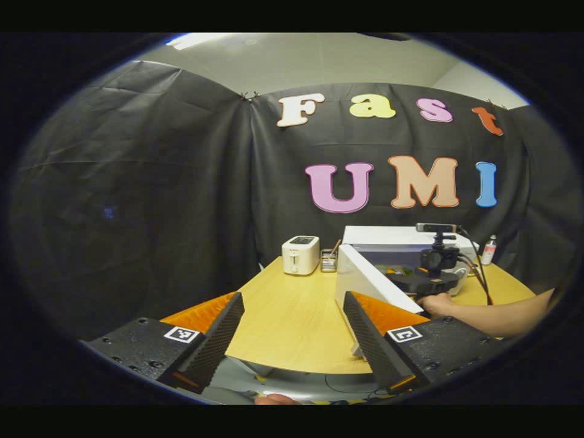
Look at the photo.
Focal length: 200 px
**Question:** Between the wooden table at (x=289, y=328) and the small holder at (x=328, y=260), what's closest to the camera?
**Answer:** wooden table

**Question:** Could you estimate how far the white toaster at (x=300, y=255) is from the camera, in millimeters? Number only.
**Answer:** 735

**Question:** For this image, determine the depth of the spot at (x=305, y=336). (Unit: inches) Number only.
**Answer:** 16

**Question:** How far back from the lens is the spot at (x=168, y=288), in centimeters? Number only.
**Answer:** 60

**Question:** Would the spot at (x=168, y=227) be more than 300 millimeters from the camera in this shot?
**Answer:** Yes

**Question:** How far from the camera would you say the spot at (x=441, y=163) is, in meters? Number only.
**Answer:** 0.69

